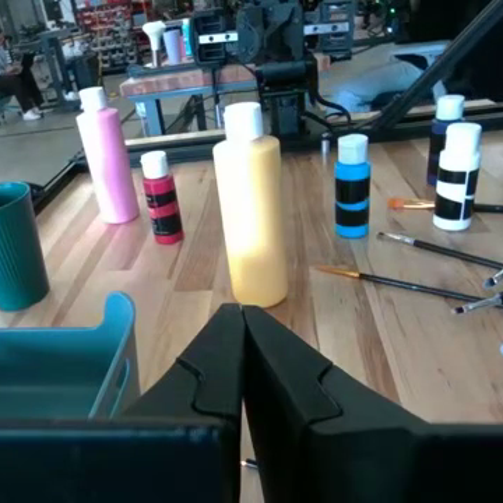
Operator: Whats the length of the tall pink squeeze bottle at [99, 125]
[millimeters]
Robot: 162 millimeters.
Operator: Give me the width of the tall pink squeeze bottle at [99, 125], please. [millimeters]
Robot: 48 millimeters.
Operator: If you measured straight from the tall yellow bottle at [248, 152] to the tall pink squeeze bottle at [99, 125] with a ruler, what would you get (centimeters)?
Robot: 25.9 centimeters.
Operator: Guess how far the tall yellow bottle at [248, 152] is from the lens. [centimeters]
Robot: 32.2 centimeters.
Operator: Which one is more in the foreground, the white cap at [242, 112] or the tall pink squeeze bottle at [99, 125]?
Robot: The white cap.
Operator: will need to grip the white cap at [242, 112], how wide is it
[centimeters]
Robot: 2.6 centimeters.
